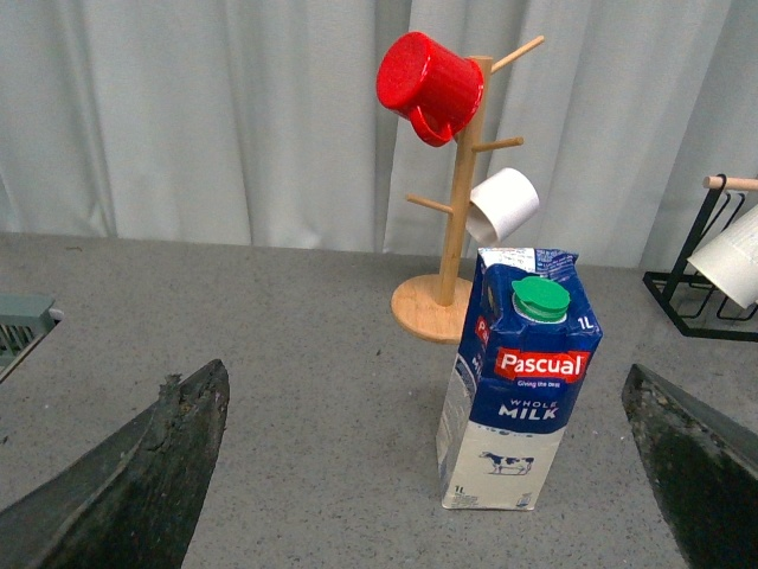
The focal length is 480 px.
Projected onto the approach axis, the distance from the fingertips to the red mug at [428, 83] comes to 34 cm.
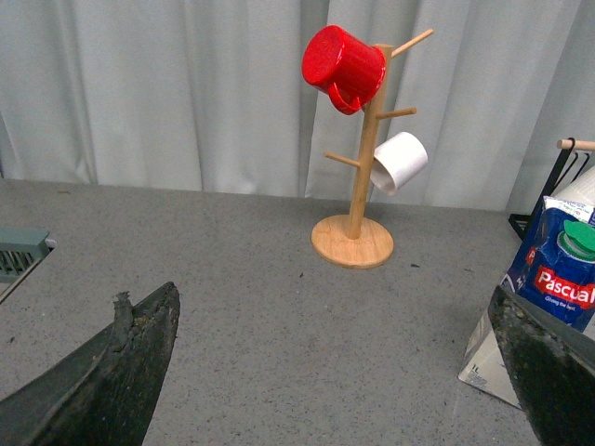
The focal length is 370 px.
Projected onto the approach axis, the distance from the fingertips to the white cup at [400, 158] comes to 41 cm.
